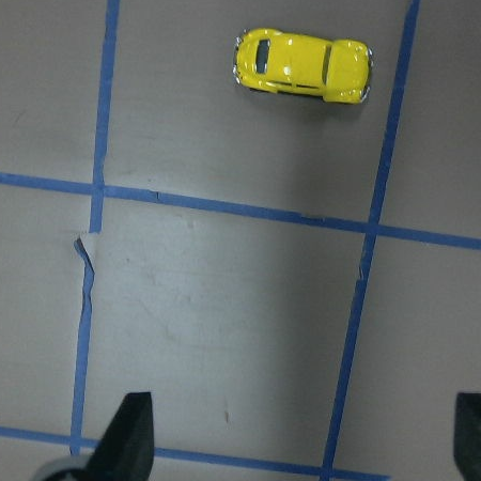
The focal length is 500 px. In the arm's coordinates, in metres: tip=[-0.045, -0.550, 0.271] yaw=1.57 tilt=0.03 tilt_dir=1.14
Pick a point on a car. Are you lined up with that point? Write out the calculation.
Car: at (274, 61)
Spot straight below the gripper: (268, 251)
Offset right in the picture ~ 0.005 m
Offset up in the picture ~ 0.155 m
Picture right, in the arm's axes = (cos(yaw), sin(yaw)) = (cos(1.57), sin(1.57)) = (0.001, 1.000)
Picture up, in the arm's axes = (-sin(yaw), cos(yaw)) = (-1.000, 0.001)
Move = offset right * picture right + offset up * picture up = 0.005 * (0.001, 1.000) + 0.155 * (-1.000, 0.001) = (-0.155, 0.005) m
New position = tip + move = (-0.045, -0.550) + (-0.155, 0.005) = (-0.200, -0.545) m
Length of the move = sqrt((-0.155)**2 + 0.005**2) = 0.155 m
Lined up (within 0.02 m)? 0.155 >= 0.02, so no
